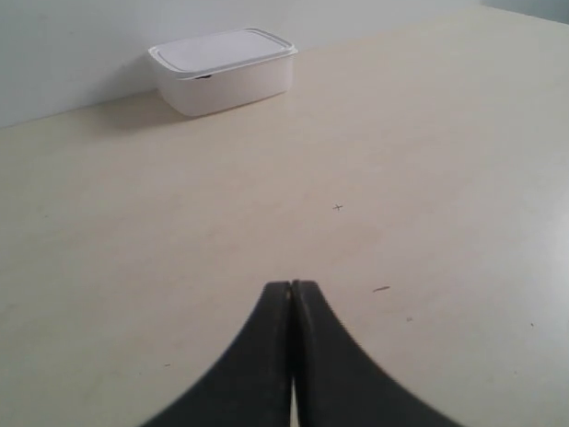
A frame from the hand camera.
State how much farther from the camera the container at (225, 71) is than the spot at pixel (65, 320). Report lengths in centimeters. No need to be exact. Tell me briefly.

Just about 23 cm.

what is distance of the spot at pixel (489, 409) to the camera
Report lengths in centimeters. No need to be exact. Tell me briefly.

28 cm, roughly.

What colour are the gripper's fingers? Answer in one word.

Black

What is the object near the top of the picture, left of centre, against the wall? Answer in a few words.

A plastic container with a lid

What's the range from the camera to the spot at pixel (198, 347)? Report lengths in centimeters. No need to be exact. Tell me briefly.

About 32 cm.

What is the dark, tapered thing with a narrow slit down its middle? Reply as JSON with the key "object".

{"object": "gripper"}

